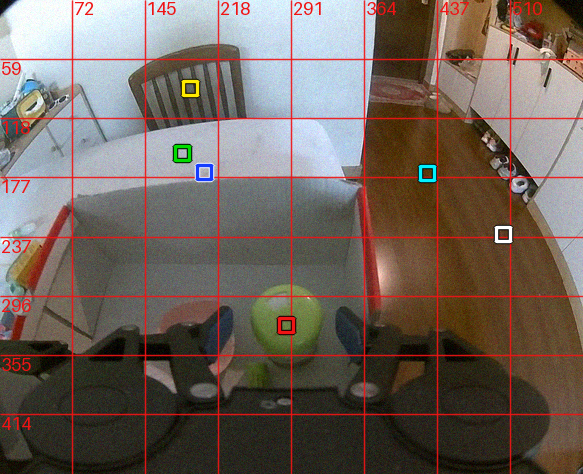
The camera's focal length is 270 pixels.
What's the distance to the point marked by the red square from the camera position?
15.0 centimetres

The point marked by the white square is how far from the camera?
116.3 centimetres

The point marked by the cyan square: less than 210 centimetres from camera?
yes

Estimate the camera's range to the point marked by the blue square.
37.0 centimetres

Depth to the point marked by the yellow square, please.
93.7 centimetres

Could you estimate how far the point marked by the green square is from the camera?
40.2 centimetres

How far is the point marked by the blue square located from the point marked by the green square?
7.7 centimetres

